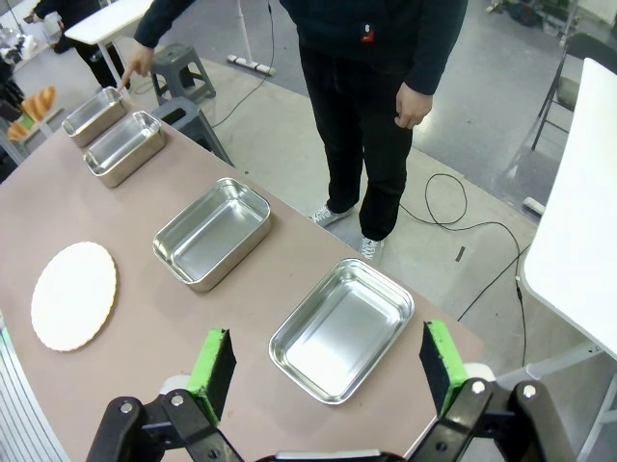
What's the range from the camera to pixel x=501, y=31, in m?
2.68 meters
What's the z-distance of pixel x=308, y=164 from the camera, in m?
1.89 meters
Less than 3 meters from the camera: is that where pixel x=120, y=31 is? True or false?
True
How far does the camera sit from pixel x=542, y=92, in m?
2.12 meters
